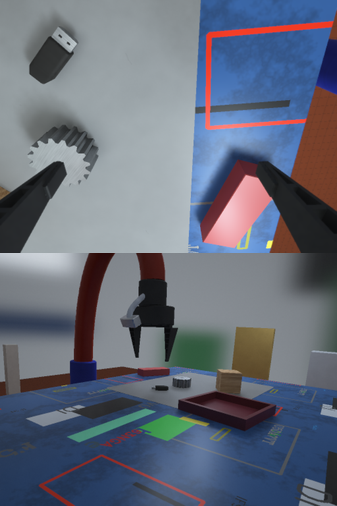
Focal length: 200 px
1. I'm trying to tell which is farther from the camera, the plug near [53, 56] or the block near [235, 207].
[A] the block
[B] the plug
A
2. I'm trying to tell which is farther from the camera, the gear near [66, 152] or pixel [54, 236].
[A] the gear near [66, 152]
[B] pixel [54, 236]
B
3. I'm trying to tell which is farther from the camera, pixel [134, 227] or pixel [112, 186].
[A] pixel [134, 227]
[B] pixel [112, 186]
A
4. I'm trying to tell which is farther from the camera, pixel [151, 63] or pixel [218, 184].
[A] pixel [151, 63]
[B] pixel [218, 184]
B
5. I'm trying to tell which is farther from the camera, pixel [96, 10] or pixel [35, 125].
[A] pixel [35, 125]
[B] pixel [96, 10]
A
